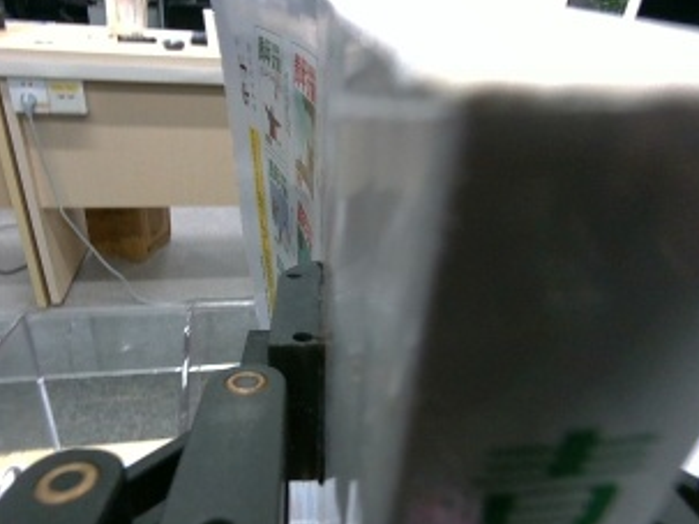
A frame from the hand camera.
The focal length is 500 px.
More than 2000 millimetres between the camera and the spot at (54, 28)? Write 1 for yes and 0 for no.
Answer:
0
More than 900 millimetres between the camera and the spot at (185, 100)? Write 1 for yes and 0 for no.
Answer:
1
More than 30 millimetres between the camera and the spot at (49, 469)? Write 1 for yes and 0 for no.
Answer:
1
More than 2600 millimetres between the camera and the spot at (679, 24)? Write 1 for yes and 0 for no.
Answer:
0
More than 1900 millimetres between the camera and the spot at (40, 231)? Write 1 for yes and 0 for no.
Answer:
0
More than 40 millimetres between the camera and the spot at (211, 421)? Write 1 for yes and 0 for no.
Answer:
1
